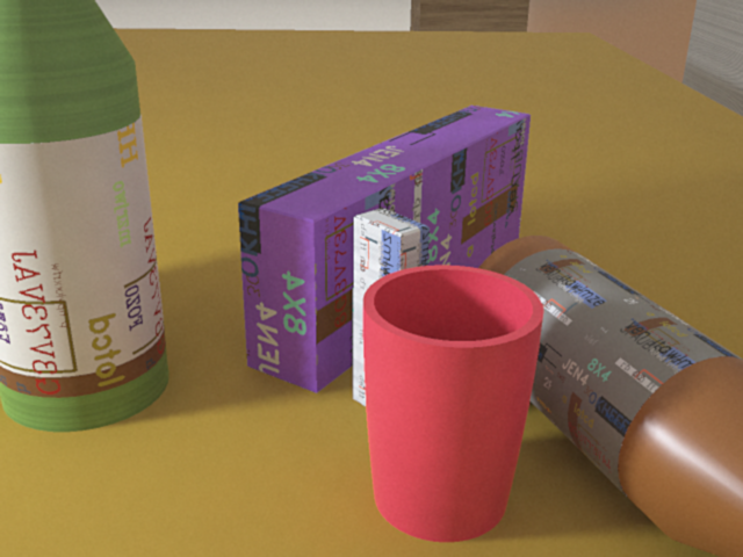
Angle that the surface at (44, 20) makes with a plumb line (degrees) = 28 deg
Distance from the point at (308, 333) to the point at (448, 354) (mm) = 106 mm
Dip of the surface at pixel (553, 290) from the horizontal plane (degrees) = 30 deg
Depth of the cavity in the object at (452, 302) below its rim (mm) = 65 mm
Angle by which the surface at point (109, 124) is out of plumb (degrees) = 0 deg
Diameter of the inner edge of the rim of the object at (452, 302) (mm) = 46 mm
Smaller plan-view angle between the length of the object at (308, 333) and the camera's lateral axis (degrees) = 57 deg
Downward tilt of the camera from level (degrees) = 25 deg
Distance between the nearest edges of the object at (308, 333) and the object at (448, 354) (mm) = 47 mm
